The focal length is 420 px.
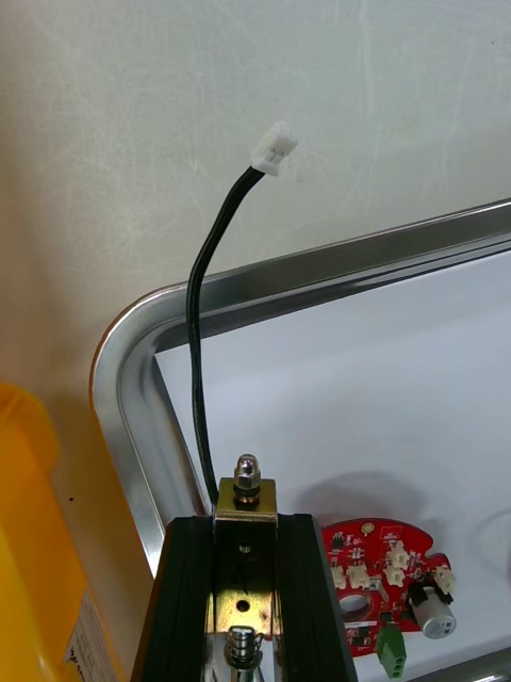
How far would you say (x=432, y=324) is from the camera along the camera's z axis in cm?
18.3

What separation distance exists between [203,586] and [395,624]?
0.181 meters

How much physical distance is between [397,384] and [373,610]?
0.373ft

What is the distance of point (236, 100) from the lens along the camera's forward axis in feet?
0.533

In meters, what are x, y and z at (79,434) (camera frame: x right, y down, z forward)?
(-0.072, 0.045, 0.181)

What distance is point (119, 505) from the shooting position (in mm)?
189

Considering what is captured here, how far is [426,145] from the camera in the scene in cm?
17.3

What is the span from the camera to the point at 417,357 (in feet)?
0.610

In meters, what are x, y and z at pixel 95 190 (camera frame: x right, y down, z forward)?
(-0.059, -0.055, 0.164)

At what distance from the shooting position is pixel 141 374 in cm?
16.3

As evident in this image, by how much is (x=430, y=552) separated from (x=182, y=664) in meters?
0.186

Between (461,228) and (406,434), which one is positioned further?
(406,434)

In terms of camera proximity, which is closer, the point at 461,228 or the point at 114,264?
the point at 461,228

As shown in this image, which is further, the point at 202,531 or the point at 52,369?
the point at 52,369

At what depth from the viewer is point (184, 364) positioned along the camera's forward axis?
175mm

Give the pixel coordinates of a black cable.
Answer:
(197, 321)

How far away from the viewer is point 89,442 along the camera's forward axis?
182 mm

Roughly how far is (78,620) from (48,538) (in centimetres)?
3.5
